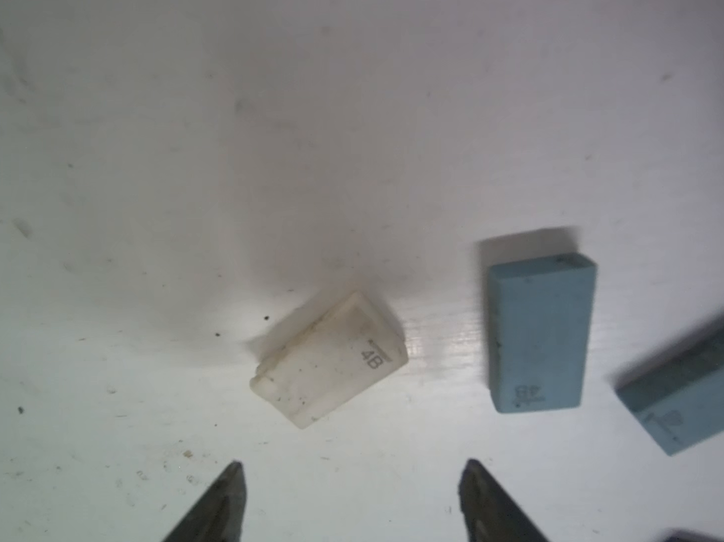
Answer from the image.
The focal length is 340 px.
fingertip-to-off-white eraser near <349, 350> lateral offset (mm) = 2 to the left
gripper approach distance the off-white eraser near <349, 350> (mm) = 18
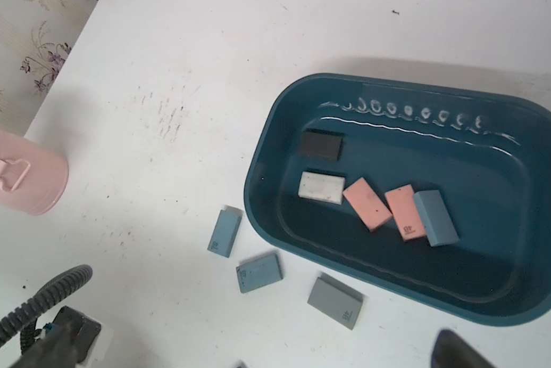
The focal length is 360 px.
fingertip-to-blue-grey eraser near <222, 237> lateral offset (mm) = 27 to the left
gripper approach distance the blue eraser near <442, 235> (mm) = 182
